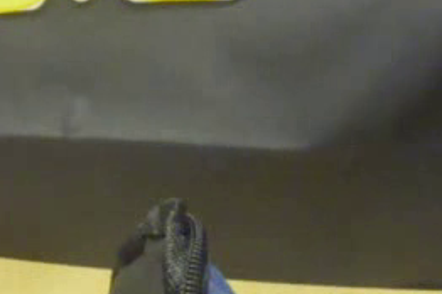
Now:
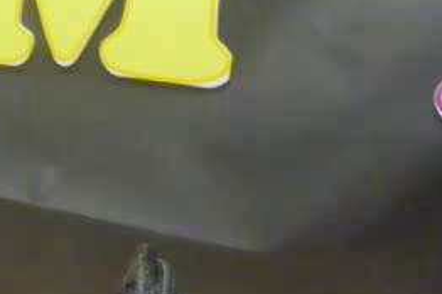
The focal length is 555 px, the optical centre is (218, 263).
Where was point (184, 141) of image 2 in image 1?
[211, 53]
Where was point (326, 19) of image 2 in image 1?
out of view
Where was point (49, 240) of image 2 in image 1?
[88, 173]
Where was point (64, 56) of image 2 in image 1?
out of view
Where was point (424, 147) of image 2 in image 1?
out of view
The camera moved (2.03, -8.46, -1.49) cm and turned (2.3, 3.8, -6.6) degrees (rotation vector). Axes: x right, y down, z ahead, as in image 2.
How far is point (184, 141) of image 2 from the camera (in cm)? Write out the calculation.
Match in image 1: (211, 53)
Lens distortion: too large to triangulate
Depth: about 58.5 cm
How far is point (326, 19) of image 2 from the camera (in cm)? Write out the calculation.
Match in image 1: out of view, so can't triangulate
Depth: about 50.9 cm
